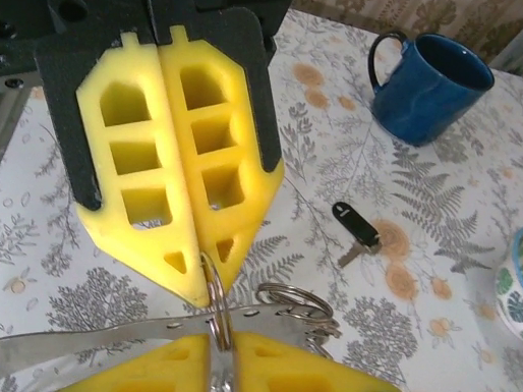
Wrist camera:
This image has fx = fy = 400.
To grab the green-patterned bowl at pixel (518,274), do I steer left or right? Right
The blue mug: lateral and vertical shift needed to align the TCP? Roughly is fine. Right: 208 mm, up: 20 mm
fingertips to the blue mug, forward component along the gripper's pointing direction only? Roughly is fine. 309 mm
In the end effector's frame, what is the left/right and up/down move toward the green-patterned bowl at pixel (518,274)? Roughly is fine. Right: 221 mm, down: 100 mm
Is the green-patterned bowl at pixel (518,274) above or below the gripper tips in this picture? Above
